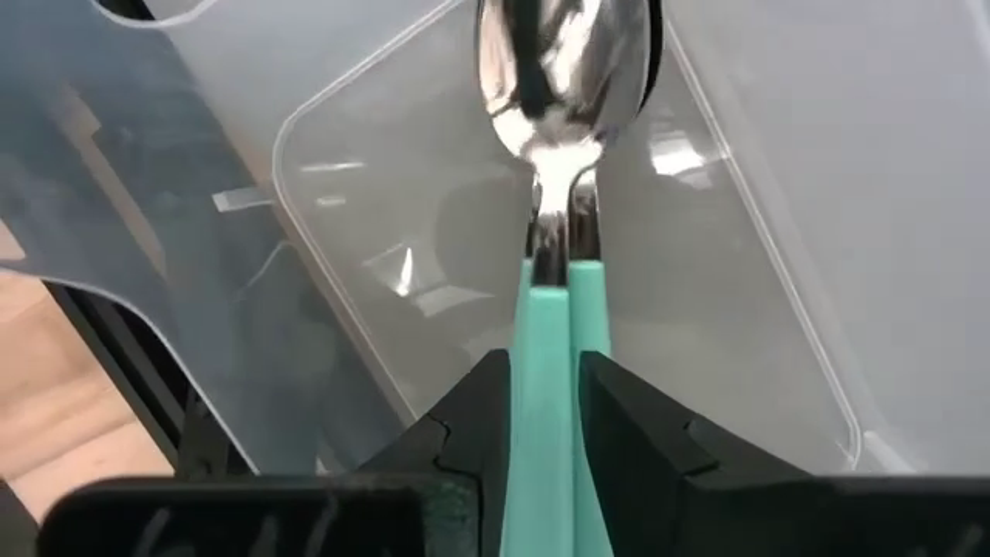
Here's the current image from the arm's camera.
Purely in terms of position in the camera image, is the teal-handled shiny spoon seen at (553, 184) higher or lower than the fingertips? In the camera image, the teal-handled shiny spoon seen at (553, 184) appears higher than the fingertips.
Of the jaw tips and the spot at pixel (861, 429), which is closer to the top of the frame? The jaw tips are nearer the top of the frame than the spot at pixel (861, 429).
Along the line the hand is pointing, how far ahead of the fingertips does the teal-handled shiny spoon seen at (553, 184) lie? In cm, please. Roughly 1.3 cm ahead of the tips.
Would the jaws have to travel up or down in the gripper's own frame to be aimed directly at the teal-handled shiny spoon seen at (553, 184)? Shift up.
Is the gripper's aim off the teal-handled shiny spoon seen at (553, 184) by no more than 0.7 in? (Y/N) N.
